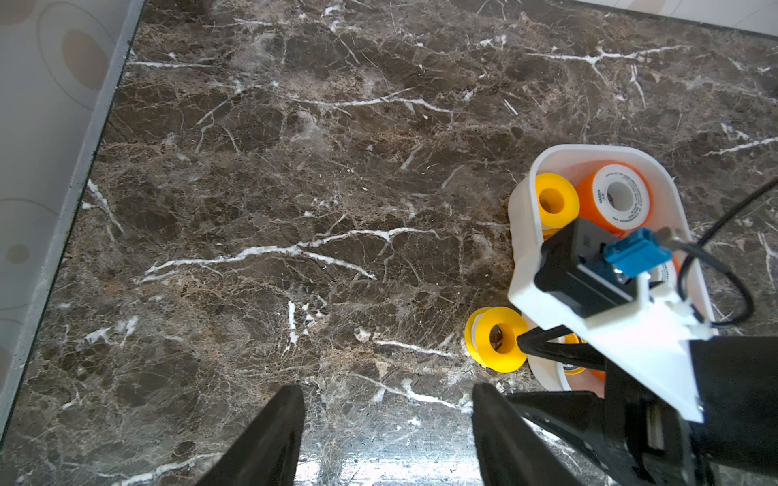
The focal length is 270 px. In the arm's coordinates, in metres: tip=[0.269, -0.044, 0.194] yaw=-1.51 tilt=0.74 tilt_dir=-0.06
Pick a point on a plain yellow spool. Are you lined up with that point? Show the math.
Plain yellow spool: at (506, 358)
Going straight down, the gripper lands at: (366, 346)
Offset right in the image ≈ 0.136 m
Offset up in the image ≈ -0.009 m
Image right, in the arm's axes = (cos(yaw), sin(yaw)) = (cos(-1.51), sin(-1.51)) = (0.061, -0.998)
Image up, in the arm's axes = (-sin(yaw), cos(yaw)) = (0.998, 0.061)
Move = offset right × image right + offset up × image up = 0.136 × (0.061, -0.998) + (-0.009) × (0.998, 0.061) = (-0.001, -0.136) m
Target = tip + move = (0.269, -0.044) + (-0.001, -0.136) = (0.268, -0.180) m
Length of the move = √((-0.001)² + (-0.136)²) = 0.136 m
Lined up (within 0.02 m)? 0.136 ≥ 0.02, so no
